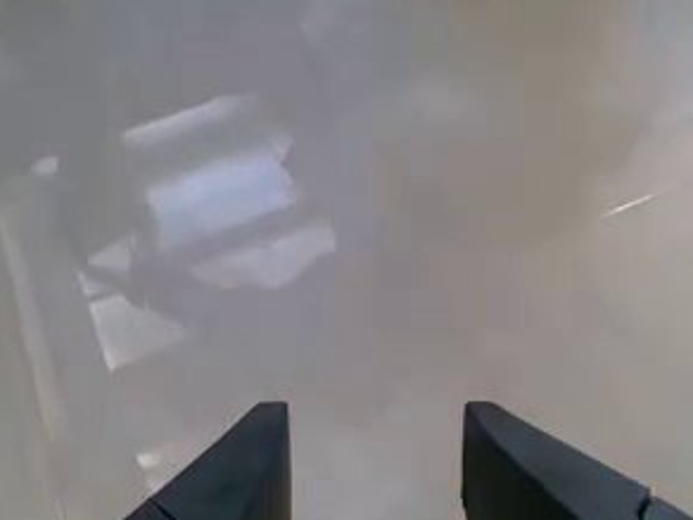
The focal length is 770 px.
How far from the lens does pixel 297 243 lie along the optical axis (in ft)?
0.800

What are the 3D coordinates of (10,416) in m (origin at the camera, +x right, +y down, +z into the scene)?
(-0.091, 0.042, 0.203)

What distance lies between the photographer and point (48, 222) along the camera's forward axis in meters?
0.261

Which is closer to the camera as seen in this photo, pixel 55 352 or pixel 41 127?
pixel 55 352

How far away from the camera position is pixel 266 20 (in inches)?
13.70

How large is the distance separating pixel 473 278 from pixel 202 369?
0.082 metres

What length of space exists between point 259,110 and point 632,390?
171 millimetres

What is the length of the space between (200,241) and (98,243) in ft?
0.112

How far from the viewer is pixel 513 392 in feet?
0.652

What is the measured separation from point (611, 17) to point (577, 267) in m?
0.146

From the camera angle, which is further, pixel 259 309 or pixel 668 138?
pixel 668 138

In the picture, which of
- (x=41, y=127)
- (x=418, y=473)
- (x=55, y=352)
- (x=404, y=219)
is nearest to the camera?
(x=418, y=473)

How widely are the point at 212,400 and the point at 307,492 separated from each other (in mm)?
38

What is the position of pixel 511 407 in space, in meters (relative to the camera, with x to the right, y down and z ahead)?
(0.041, 0.037, 0.196)

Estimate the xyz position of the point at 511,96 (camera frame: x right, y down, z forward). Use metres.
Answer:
(0.060, -0.060, 0.291)

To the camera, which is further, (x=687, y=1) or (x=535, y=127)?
(x=687, y=1)

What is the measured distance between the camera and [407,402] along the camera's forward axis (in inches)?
7.83

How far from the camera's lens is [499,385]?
200 mm

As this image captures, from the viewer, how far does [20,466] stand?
19.2 centimetres

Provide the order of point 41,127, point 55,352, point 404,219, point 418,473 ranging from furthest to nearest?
point 41,127, point 404,219, point 55,352, point 418,473

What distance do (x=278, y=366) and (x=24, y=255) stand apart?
100 millimetres

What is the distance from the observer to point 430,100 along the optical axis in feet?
0.959

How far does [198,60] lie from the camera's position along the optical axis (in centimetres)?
32.8
